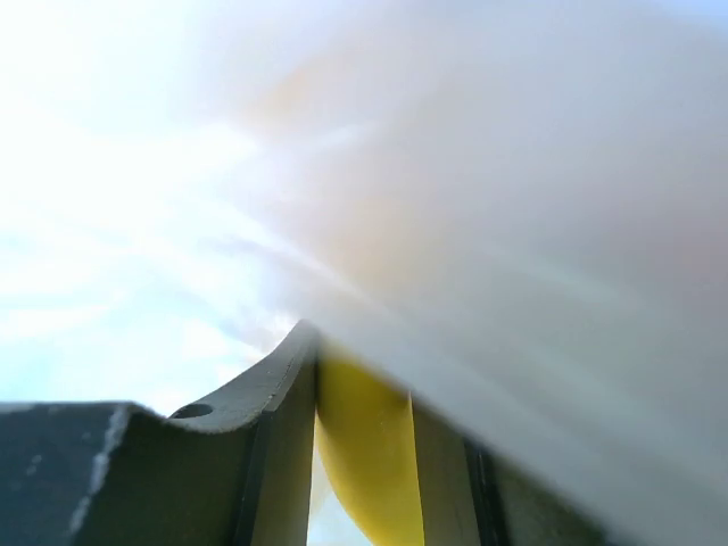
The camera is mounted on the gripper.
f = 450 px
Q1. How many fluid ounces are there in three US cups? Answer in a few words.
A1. 24 fluid ounces

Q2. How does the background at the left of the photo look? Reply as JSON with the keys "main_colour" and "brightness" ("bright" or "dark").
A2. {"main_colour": "white", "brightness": "bright"}

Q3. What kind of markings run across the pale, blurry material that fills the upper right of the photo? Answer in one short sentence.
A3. It has soft, lighter diagonal streaks that look like folds or creases.

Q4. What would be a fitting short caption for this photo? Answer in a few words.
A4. Yellow object between dark gripper fingers

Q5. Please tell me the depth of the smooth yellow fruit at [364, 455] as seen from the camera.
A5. Around 12 cm

